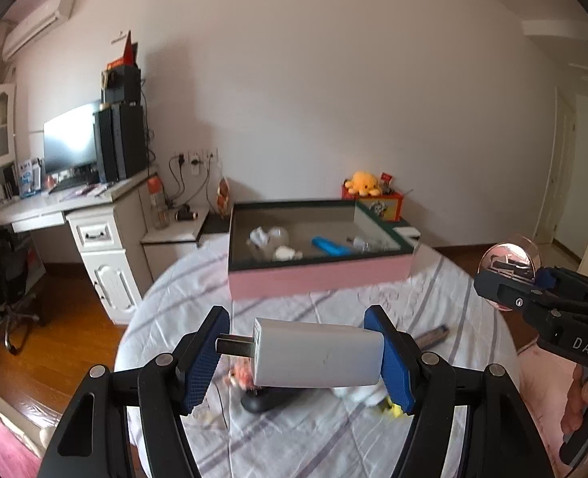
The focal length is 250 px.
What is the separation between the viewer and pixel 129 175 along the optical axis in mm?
977

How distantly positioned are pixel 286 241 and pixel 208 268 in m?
0.139

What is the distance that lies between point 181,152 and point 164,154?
0.347ft

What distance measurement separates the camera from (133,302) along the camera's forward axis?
1.017 metres

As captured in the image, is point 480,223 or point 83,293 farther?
point 480,223

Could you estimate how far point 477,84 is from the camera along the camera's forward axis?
1233mm

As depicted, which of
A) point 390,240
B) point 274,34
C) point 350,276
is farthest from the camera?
point 274,34

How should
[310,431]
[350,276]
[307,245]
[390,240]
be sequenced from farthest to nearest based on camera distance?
[307,245], [390,240], [350,276], [310,431]

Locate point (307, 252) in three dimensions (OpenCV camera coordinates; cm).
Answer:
(2.4, 2.4, 43.9)

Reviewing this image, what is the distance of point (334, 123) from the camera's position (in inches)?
51.31

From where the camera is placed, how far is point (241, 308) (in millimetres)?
313

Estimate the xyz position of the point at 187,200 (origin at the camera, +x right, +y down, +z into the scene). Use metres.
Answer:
(-0.625, -0.228, 1.354)

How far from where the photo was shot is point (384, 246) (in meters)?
0.435

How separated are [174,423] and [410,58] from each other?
5.955 ft

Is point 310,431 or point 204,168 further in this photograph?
point 204,168

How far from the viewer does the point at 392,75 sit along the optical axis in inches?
47.27

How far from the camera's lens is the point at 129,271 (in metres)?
0.938

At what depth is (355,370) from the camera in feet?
0.284

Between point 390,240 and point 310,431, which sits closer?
point 310,431

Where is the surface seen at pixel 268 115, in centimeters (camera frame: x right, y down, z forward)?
(-14.1, -67.2, 123.4)

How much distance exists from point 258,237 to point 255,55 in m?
1.216

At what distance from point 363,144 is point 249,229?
1.143 metres

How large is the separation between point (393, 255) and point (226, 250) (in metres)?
0.288
